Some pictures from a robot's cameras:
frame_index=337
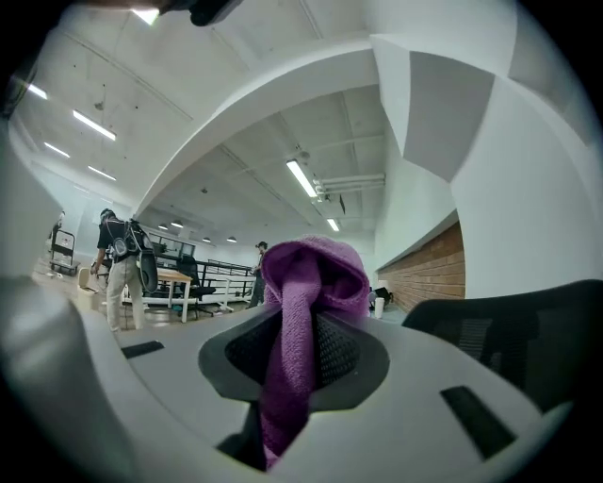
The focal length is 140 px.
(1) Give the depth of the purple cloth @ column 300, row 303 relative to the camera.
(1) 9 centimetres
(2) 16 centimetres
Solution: (1)
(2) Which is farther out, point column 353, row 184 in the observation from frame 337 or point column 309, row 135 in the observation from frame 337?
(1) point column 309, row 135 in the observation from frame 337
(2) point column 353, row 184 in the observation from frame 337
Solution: (2)
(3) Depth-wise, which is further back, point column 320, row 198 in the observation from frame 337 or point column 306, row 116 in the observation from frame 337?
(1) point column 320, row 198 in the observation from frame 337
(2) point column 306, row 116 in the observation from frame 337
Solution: (1)
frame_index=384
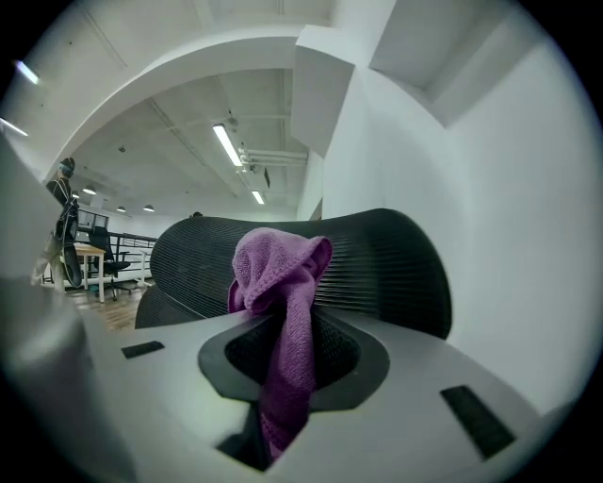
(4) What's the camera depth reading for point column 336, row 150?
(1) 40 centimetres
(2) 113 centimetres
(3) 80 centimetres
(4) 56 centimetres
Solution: (1)
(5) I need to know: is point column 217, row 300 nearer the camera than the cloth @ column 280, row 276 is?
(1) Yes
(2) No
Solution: (2)
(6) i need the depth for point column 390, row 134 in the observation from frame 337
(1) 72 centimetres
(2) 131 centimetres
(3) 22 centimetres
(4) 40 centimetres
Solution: (2)
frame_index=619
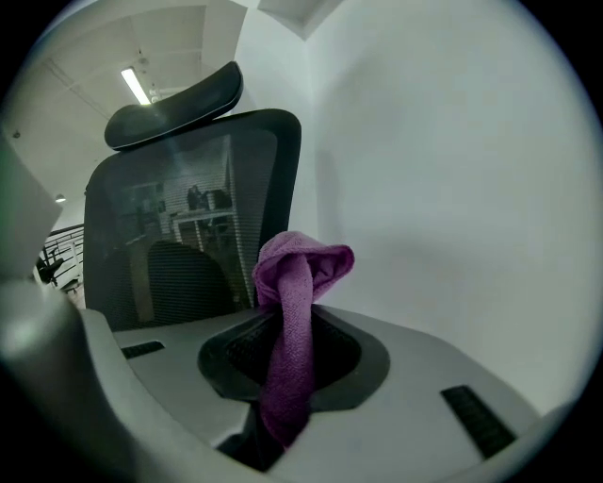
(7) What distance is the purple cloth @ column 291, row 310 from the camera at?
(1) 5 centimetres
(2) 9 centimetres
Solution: (2)
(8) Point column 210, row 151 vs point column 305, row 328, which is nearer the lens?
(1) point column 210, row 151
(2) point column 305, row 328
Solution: (2)
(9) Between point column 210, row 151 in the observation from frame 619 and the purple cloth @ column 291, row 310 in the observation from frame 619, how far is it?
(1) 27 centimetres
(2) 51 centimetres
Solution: (1)
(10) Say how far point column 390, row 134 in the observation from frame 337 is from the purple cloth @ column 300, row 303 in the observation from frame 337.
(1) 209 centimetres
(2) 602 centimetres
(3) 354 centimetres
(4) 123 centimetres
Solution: (1)
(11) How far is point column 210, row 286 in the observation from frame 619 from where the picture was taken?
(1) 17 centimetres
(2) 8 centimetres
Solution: (1)
